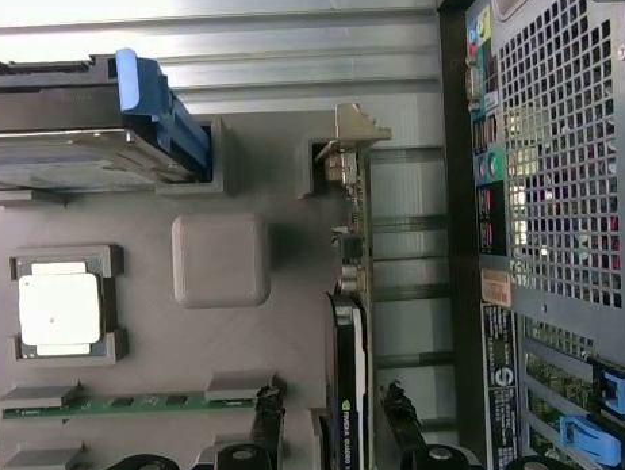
pixel of the grey holder - (236, 383)
camera depth of the gpu near (349, 381) - 8.7 in
